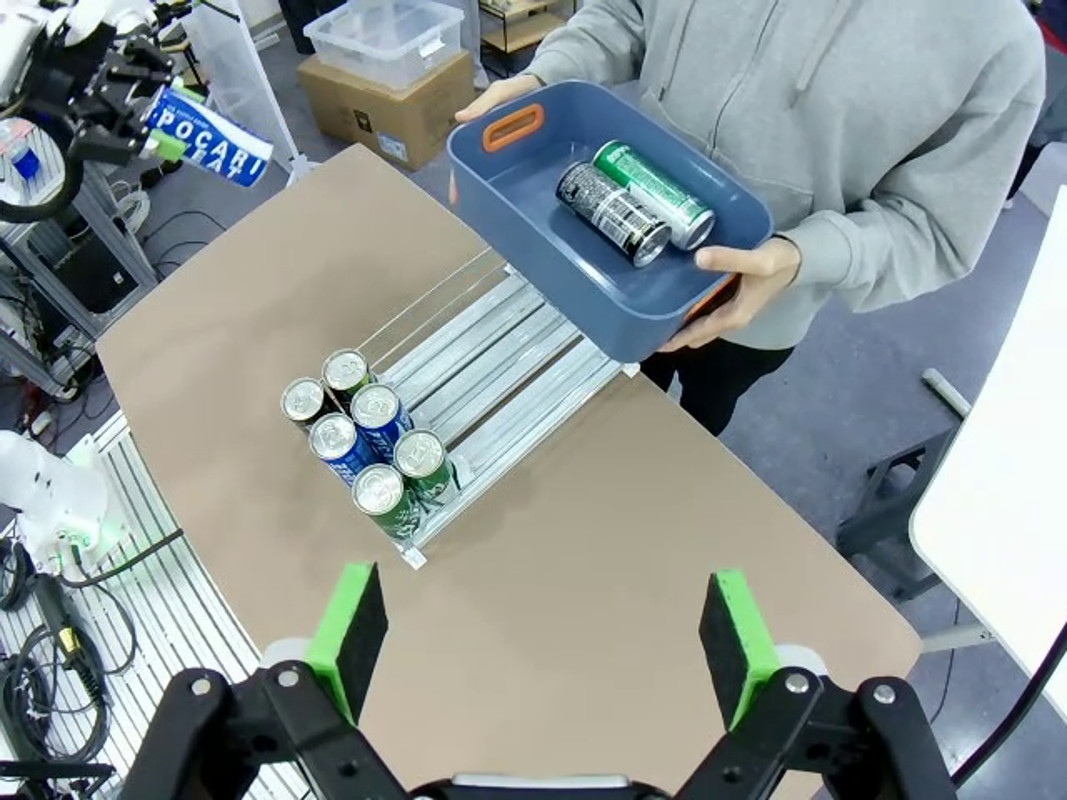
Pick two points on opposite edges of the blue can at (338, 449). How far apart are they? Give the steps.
True size ~ 4.5 cm
Edges: (326, 462), (357, 431)
Size in the image = sqrt((357 - 326)**2 + (462 - 431)**2) = 44 px
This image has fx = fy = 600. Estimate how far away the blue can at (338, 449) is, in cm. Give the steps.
Depth = focal length * true size / size in the image = 600 * 4.5 / 44 = 61.4 cm
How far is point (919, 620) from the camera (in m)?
1.467
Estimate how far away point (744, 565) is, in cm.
66.5
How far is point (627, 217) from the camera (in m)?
0.545
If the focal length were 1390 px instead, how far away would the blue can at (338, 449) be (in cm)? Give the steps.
Depth = focal length * true size / size in the image = 1390 * 4.5 / 44 = 142.2 cm
